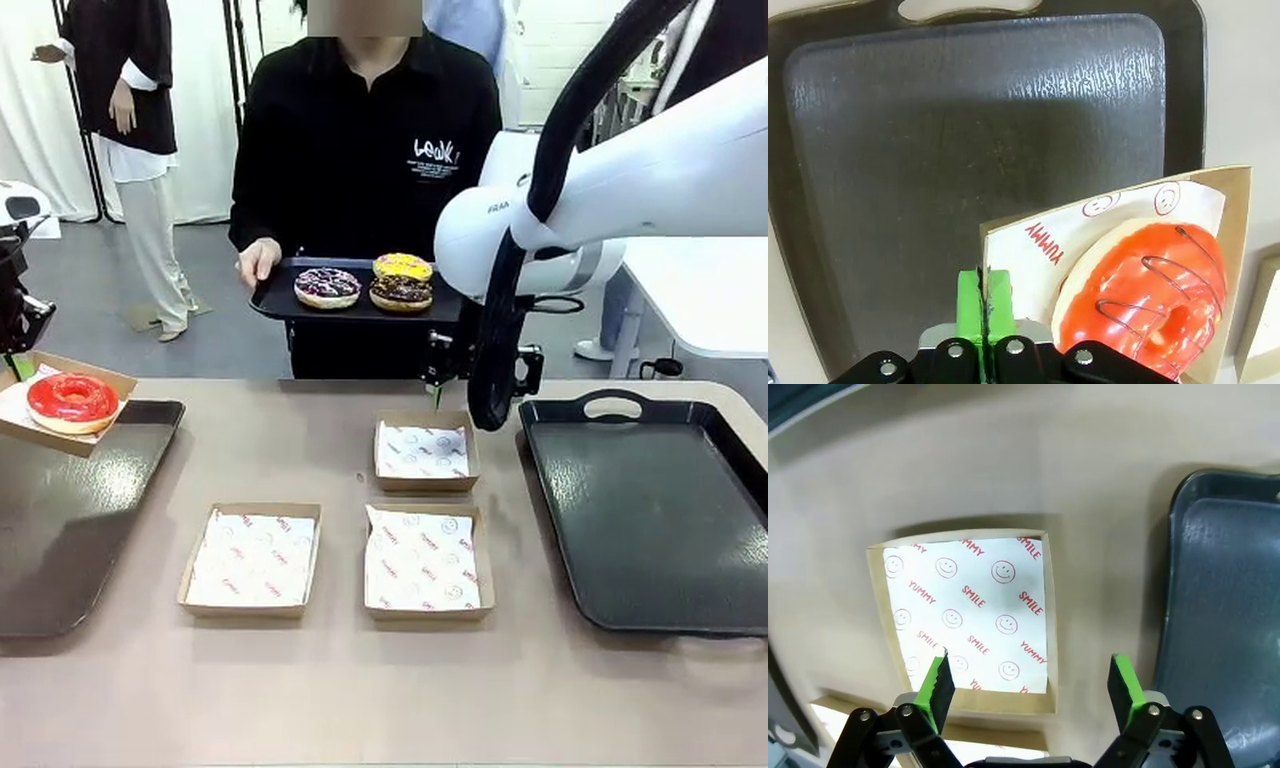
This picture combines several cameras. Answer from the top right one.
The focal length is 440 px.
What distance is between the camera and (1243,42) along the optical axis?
28.0cm

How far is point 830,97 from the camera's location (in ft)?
0.837

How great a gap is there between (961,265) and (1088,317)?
157 millimetres

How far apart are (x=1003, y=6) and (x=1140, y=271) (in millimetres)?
173

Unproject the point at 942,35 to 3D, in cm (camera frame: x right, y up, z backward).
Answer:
(-4.9, 9.5, -25.2)

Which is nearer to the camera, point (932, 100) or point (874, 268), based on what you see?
point (932, 100)

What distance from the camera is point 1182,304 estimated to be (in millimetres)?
182

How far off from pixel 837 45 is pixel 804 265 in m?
0.153

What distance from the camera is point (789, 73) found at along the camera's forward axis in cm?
24.5

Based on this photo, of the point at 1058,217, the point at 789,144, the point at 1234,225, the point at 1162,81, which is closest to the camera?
the point at 1058,217

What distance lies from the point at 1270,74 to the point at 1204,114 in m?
0.088

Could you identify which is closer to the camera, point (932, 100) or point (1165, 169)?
point (932, 100)

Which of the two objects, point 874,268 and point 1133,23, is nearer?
point 1133,23

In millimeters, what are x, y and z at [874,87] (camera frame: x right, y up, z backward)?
(-93, 65, -257)

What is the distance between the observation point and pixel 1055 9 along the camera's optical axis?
251mm

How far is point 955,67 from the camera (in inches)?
10.24

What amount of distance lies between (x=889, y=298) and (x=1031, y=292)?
0.180 metres

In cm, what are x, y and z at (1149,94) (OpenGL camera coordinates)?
(8.5, 6.5, -28.3)

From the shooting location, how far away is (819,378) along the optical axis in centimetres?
34.3

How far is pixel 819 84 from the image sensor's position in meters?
0.251

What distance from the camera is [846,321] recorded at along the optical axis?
31.6cm

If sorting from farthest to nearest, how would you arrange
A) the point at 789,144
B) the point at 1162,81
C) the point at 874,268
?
the point at 874,268 → the point at 1162,81 → the point at 789,144

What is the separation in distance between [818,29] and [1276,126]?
33.6cm
